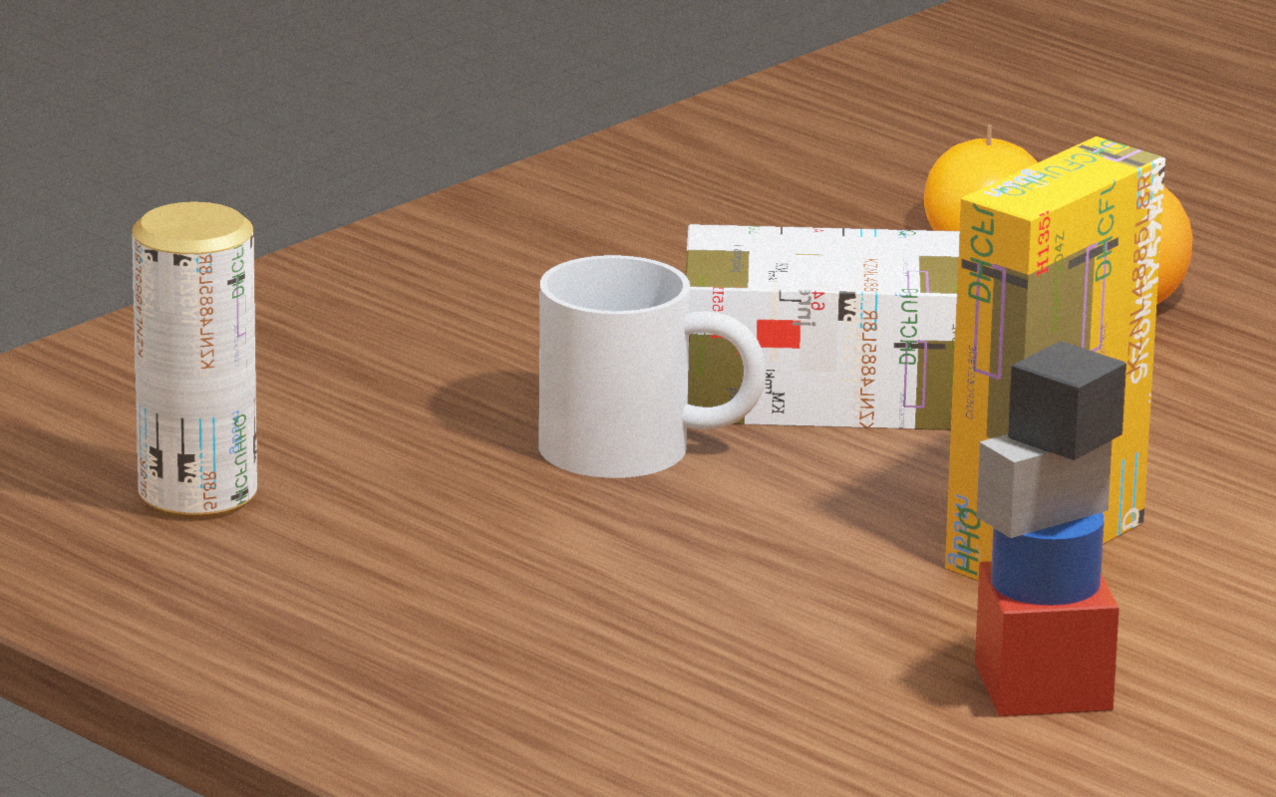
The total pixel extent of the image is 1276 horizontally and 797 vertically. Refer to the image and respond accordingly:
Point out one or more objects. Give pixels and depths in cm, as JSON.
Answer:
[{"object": "box", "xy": [828, 323], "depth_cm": 249.6}, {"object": "can", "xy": [194, 359], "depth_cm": 238.1}]

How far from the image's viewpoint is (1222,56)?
297.6 centimetres

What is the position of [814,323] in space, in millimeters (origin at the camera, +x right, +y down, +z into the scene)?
(81, -35, 2496)

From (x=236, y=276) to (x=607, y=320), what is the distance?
17.3 centimetres

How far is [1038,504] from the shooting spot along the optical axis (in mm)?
2230

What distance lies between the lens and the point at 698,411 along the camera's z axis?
2.474 m

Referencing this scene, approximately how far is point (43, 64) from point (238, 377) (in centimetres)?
265.5

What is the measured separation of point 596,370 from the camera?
2.442 m

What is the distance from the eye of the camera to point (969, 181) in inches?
105.34

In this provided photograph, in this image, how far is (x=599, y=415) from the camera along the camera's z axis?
245.1 centimetres

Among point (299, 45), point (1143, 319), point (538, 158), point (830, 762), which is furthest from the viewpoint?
point (299, 45)

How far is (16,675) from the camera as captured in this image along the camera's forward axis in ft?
7.565

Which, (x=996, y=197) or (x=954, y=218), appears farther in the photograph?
(x=954, y=218)

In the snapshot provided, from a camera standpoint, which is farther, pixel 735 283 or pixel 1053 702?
pixel 735 283

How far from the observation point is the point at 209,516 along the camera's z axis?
7.927 ft

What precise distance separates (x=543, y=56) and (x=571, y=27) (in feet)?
0.271

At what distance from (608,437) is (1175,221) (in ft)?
1.095

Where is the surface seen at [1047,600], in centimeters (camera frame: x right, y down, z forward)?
(16.9, 8.3, 223.9)
